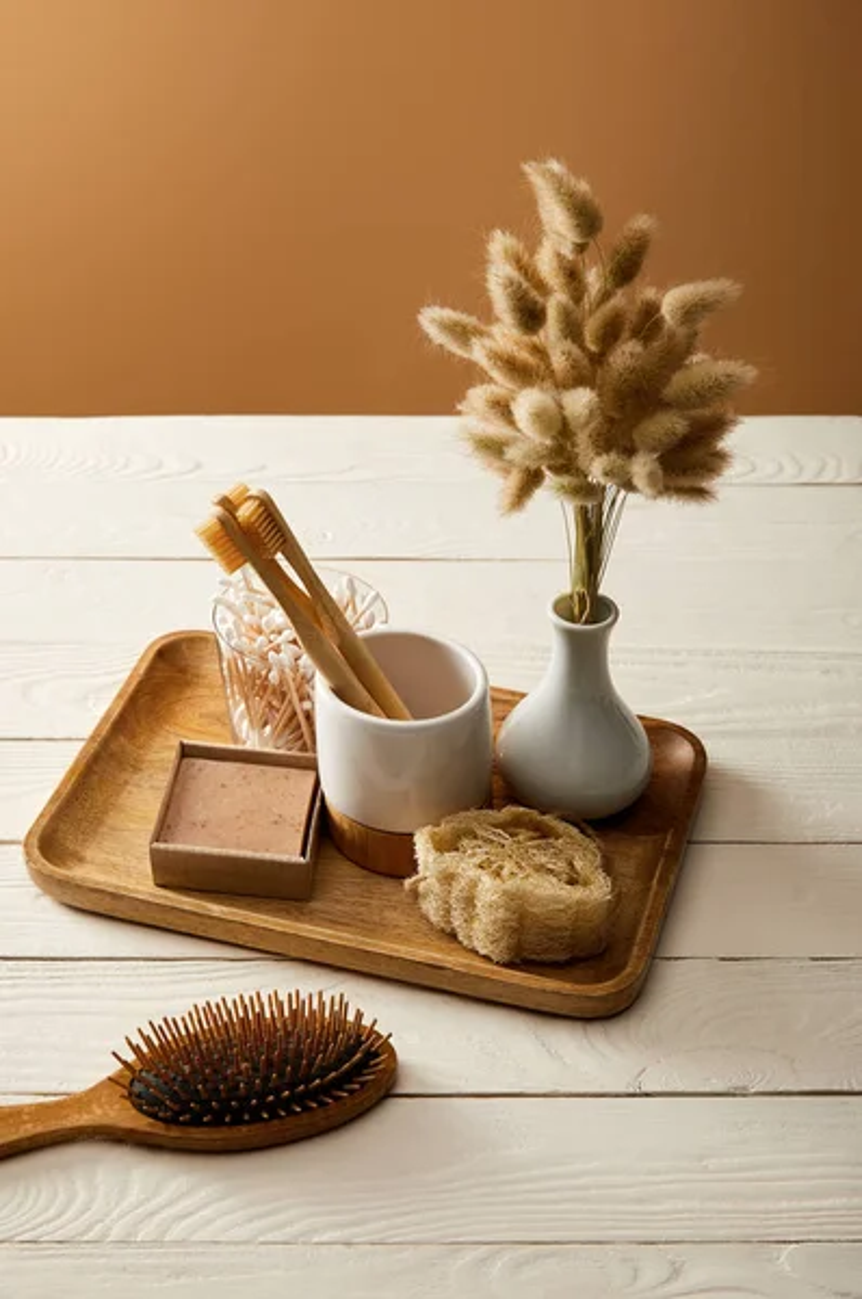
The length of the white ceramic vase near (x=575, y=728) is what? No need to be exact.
0.1m.
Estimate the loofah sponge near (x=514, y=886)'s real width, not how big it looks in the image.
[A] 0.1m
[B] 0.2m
A
